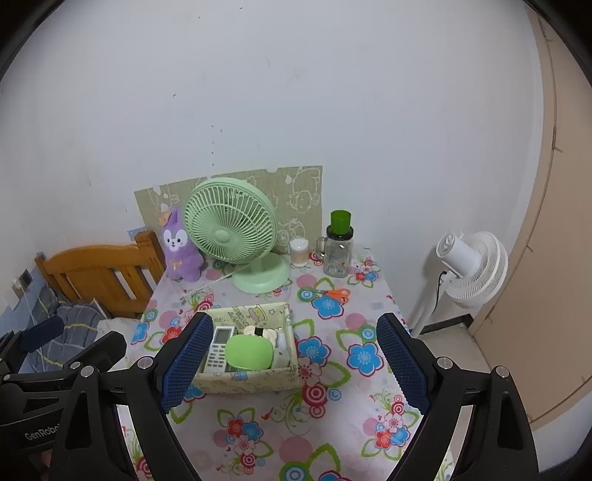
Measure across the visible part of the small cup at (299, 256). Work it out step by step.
Real size ≈ 8.9 cm
Edge pixels: (298, 238), (300, 267)
Size in pixels = √((300 − 298)² + (267 − 238)²) = 29 px
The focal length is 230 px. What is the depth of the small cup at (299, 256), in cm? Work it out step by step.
Depth = focal length × real size / size in pixels = 230 × 8.9 / 29 = 70.6 cm
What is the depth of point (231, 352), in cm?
39.3
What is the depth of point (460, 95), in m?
0.45
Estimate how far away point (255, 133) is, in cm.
53.6
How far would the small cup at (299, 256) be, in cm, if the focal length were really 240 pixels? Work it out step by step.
Depth = focal length × real size / size in pixels = 240 × 8.9 / 29 = 73.7 cm
